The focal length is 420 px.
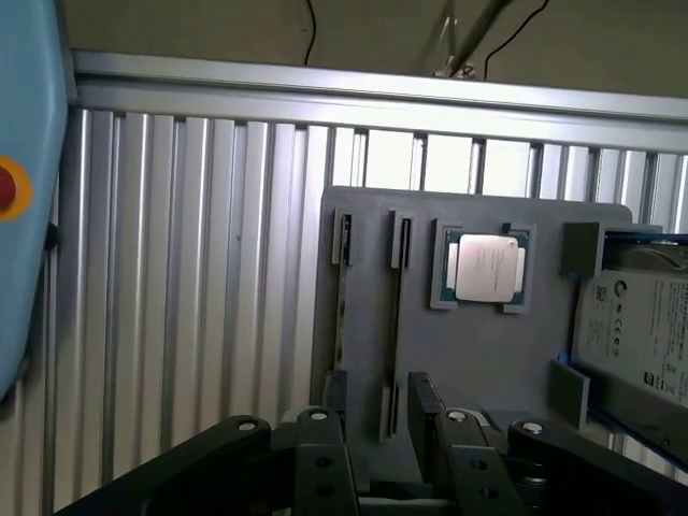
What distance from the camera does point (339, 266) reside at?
28.5 cm

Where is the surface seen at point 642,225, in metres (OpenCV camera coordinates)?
(0.175, -0.022, 0.244)

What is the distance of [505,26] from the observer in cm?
110.0

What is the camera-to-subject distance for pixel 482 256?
10.50 inches

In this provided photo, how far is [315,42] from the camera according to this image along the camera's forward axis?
1.105 m

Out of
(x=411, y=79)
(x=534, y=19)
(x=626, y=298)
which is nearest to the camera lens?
(x=626, y=298)

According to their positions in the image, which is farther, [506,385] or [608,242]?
[506,385]

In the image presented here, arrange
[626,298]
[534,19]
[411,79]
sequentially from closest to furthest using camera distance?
[626,298], [411,79], [534,19]

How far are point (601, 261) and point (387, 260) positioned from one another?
0.415 feet

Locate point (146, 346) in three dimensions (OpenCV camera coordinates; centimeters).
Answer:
(-13.5, 5.7, 28.9)

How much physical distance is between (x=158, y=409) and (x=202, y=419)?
3.1cm

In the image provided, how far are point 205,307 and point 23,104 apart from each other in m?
0.156

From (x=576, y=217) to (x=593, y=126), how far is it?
0.215 ft

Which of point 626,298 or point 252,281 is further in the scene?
point 252,281

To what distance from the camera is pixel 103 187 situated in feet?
0.928

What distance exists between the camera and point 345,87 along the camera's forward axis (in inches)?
11.07

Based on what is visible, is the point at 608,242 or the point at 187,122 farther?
the point at 187,122

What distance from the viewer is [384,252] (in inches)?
11.05

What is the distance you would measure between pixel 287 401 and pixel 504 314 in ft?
0.523

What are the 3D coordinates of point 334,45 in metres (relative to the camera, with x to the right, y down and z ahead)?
(-0.022, -0.572, 1.106)

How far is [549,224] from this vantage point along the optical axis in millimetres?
281

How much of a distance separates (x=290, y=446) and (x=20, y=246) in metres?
0.229

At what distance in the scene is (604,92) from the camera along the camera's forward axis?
0.287 meters
